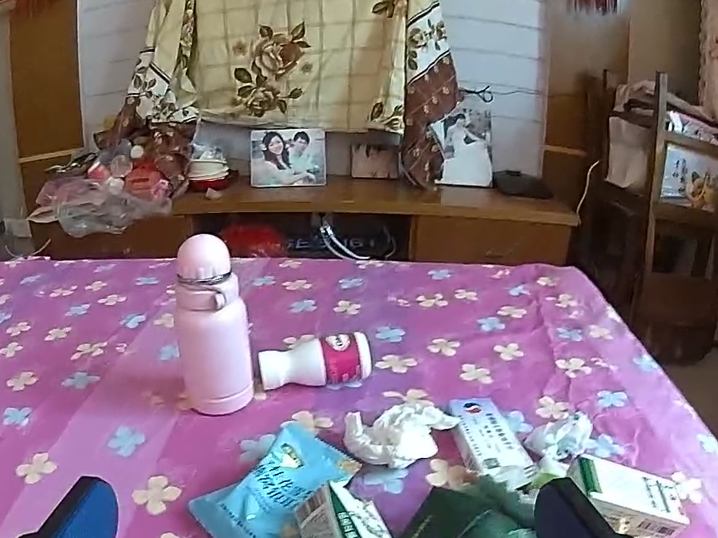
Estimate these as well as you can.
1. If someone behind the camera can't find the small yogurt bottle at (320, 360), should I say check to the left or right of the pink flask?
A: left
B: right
B
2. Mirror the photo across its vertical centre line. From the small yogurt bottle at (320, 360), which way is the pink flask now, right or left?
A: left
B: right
B
